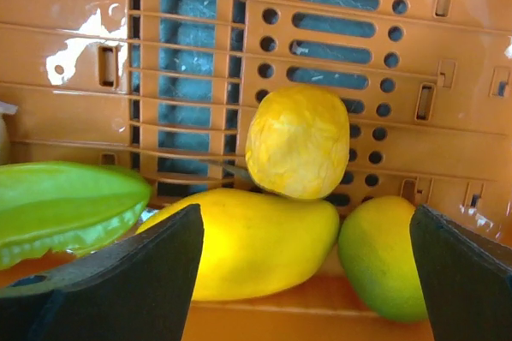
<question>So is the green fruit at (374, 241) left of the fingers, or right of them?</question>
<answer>Right</answer>
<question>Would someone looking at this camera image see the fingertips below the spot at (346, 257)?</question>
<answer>No</answer>
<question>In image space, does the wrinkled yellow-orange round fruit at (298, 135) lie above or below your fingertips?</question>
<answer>Above</answer>
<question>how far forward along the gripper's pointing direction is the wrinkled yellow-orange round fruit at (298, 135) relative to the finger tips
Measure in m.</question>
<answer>0.050 metres</answer>
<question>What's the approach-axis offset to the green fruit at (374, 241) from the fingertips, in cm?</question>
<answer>1.3 centimetres</answer>
